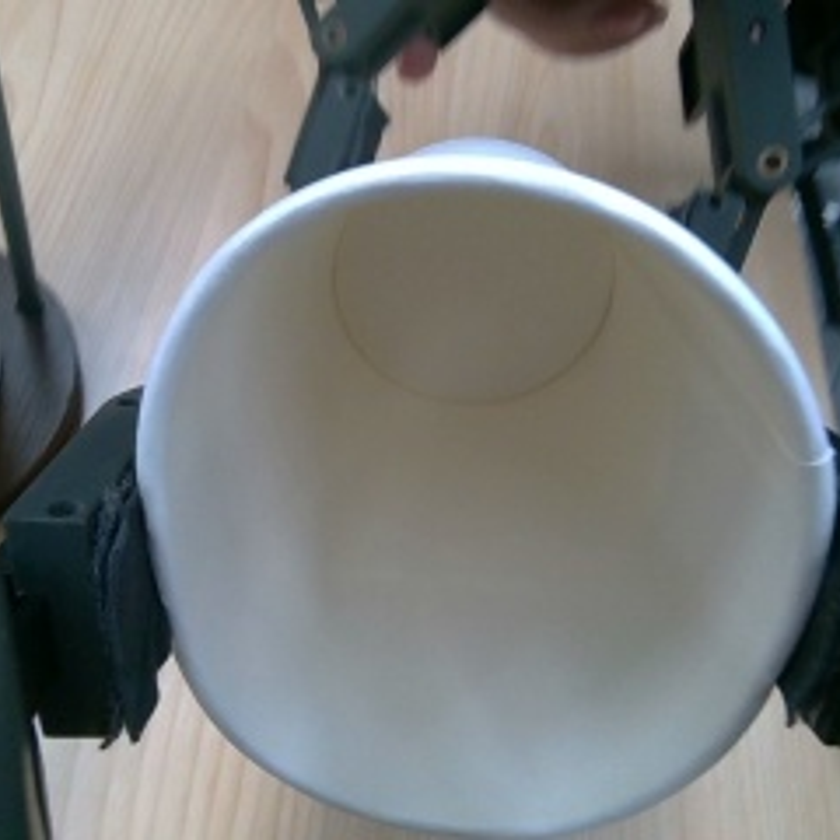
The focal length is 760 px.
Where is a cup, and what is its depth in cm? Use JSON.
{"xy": [488, 463], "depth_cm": 13.5}
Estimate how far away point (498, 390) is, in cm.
14.4
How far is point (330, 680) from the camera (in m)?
0.091
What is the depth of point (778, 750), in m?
0.232
